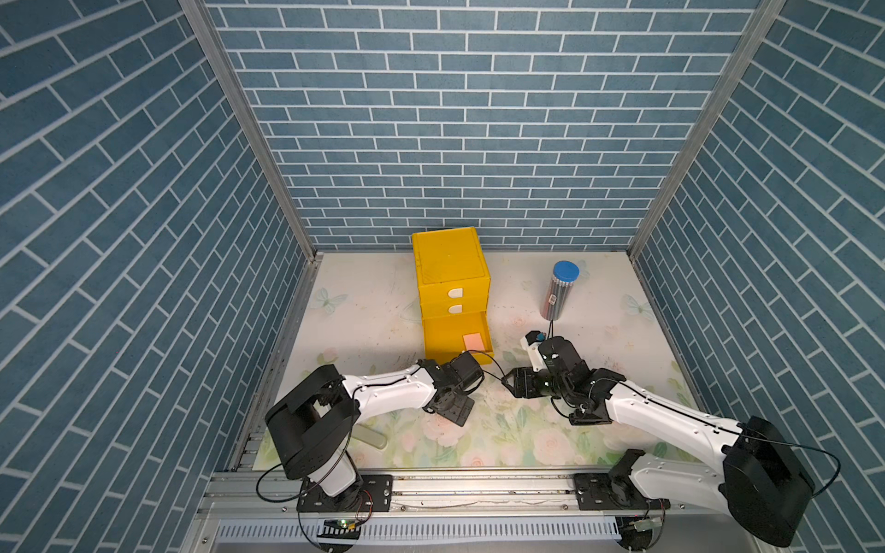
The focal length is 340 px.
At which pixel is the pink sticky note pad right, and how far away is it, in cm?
(474, 341), 98.4 cm
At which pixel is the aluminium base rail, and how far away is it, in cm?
(533, 510), 74.3 cm
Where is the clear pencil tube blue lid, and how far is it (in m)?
(565, 272), 0.919 m
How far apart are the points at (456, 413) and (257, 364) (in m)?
0.59
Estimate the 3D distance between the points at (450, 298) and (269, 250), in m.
0.57
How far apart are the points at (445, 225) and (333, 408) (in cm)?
82.8
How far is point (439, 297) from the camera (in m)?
0.89
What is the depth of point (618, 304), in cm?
108.7
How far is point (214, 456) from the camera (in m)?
0.78
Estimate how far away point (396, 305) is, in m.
1.09
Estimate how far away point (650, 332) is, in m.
1.03
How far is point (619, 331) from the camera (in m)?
1.04
